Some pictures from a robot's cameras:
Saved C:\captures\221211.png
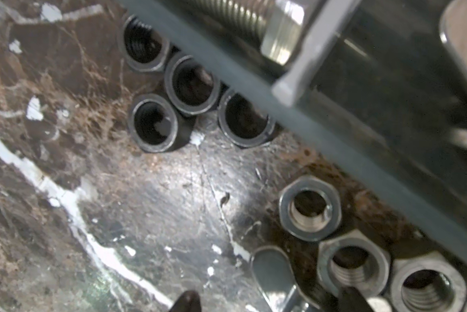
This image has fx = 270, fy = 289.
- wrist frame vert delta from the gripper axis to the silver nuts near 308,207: Up 2 cm.
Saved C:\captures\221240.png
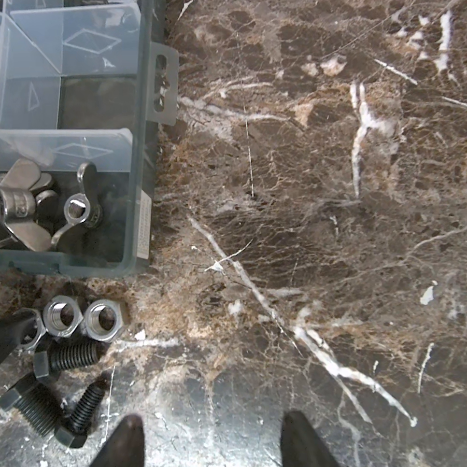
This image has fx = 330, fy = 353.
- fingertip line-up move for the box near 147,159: Left 3 cm / up 5 cm.
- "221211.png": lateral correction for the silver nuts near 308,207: Right.
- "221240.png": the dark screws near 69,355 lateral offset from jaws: Left 8 cm.
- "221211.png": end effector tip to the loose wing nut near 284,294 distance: 1 cm.
